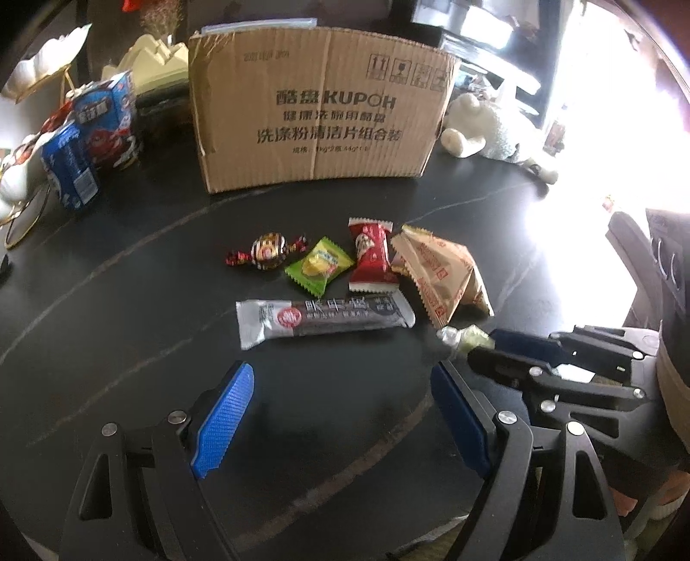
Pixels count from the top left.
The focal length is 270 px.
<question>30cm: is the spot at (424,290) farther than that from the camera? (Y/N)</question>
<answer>N.</answer>
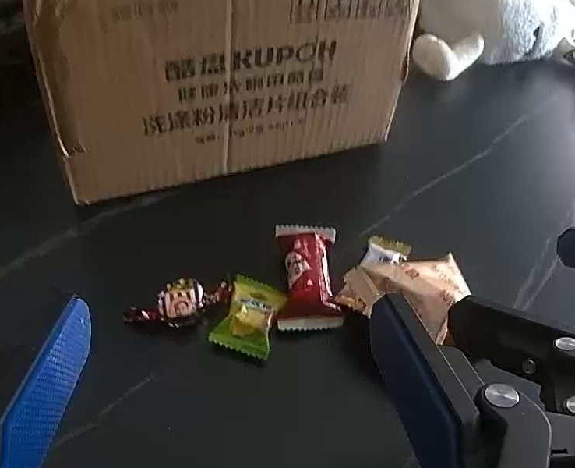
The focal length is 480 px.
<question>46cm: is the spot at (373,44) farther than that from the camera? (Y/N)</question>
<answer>N.</answer>
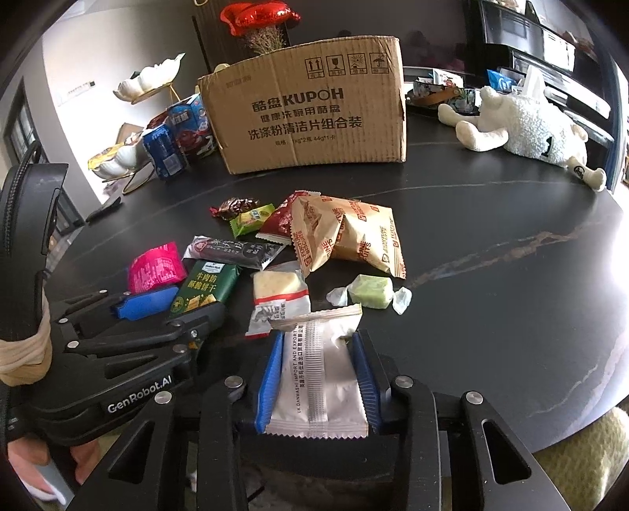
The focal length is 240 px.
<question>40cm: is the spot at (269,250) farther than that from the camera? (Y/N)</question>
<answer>N.</answer>
